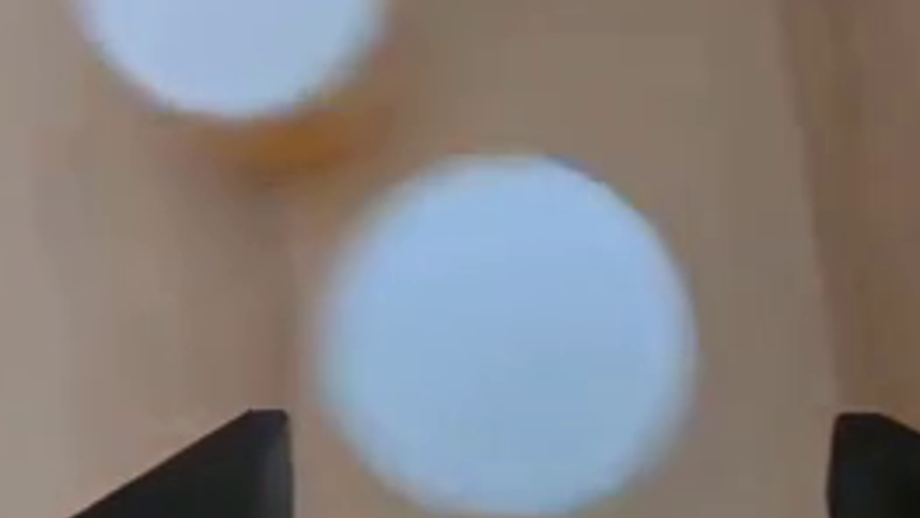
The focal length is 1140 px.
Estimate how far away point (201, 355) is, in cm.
22.6
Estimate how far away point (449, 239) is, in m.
0.137
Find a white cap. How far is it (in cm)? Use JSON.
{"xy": [501, 306], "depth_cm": 13.7}
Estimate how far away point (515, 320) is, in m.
0.137
